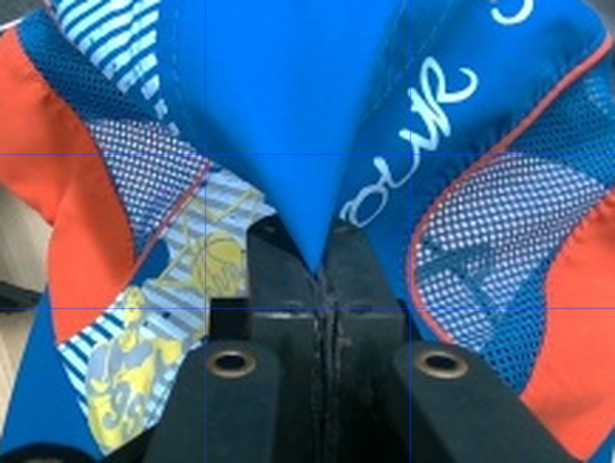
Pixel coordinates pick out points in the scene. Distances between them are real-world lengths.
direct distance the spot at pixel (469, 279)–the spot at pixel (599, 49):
5 cm.
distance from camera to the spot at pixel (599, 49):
12 cm.
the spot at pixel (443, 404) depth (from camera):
7 cm.
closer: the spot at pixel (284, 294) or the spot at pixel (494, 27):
The spot at pixel (284, 294).
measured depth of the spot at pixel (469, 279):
14 cm.
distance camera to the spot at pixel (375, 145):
12 cm.
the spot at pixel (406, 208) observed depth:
13 cm.
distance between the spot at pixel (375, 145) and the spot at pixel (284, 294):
4 cm.
